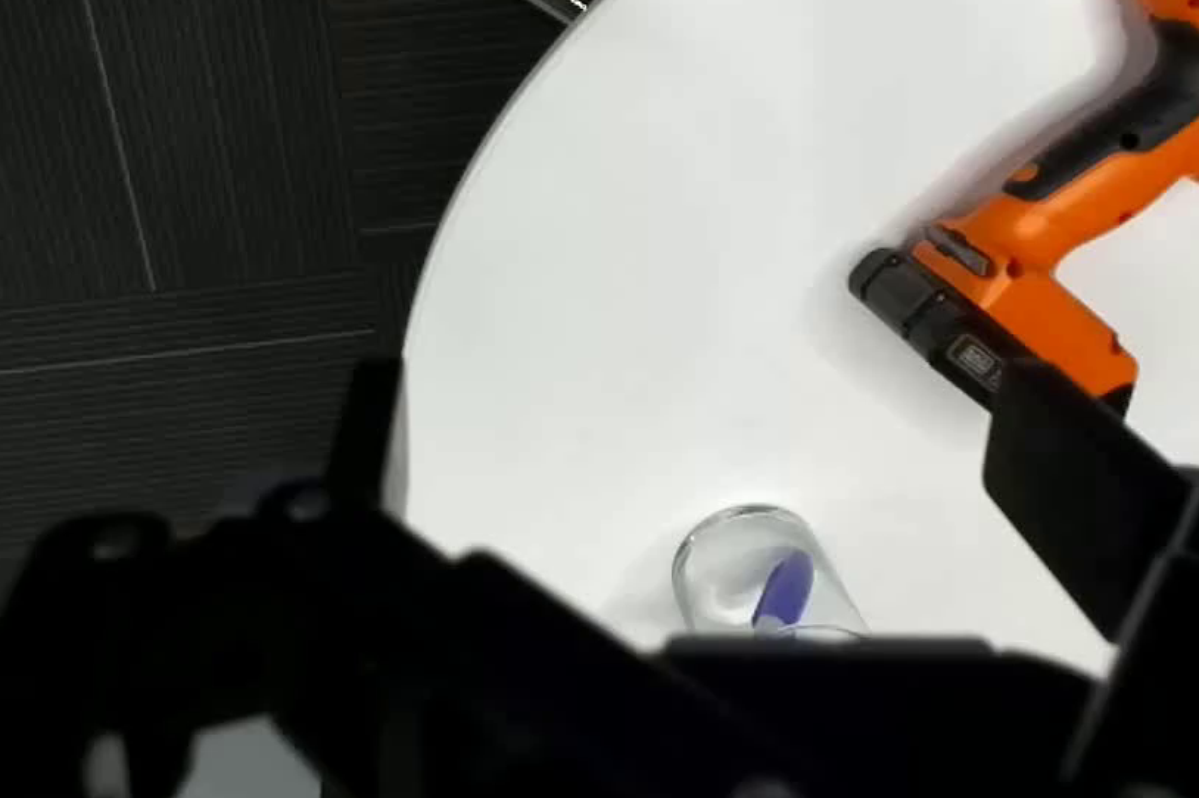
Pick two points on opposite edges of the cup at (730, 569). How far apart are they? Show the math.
True span ≈ 8.0 cm
Edges: (672, 566), (838, 575)
Span in the image = √((838 − 672)² + (575 − 566)²) = 166 px
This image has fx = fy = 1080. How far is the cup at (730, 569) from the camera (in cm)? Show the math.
Depth = focal length × true span / span in the image = 1080 × 8.0 / 166 = 52.0 cm
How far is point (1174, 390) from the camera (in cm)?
54.0
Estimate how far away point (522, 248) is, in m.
0.47
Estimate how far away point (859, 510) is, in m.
0.55
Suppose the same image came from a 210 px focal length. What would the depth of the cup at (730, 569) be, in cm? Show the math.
Depth = focal length × true span / span in the image = 210 × 8.0 / 166 = 10.1 cm
